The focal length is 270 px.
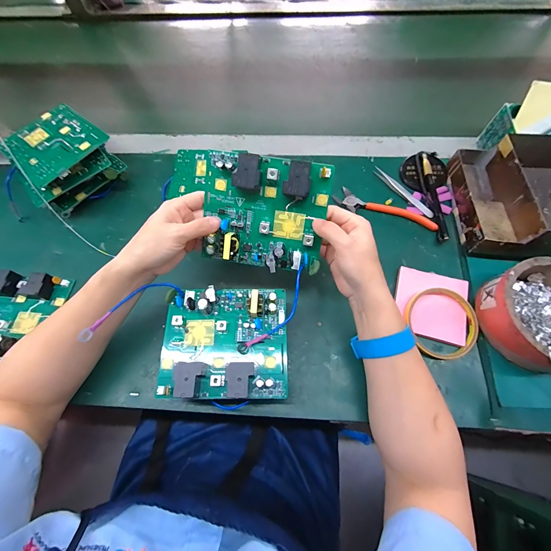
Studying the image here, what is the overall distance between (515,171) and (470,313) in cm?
19.4

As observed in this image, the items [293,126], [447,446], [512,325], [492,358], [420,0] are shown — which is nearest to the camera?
[447,446]

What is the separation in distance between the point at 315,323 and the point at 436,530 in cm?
20.7

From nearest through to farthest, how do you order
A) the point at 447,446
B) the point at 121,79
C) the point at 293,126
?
the point at 447,446 < the point at 293,126 < the point at 121,79

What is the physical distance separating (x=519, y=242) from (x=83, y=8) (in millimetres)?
1005

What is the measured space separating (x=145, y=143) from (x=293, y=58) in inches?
13.86

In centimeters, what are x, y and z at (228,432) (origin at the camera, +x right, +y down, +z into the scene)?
(-7.9, 26.4, 45.4)

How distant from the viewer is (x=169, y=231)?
25.9 cm

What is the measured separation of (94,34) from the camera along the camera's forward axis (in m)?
0.654

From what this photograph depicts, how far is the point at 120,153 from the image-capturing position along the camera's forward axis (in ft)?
1.531

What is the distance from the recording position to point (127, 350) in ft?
1.116

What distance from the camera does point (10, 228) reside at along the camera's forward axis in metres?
0.416

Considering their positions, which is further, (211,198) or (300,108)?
(300,108)

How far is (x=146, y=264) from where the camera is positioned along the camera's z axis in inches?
10.38

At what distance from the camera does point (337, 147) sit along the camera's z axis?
45.7 centimetres

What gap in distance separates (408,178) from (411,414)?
341 mm

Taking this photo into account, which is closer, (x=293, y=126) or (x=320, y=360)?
(x=320, y=360)

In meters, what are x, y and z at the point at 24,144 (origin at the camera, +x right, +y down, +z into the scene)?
(-0.358, -0.187, 0.384)

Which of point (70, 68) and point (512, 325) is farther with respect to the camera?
point (70, 68)

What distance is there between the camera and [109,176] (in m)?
0.404

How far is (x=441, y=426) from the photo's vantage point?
0.242m

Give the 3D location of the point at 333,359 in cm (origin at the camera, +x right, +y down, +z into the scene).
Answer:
(7.1, 10.3, 33.0)

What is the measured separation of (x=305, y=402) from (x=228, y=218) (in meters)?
0.225
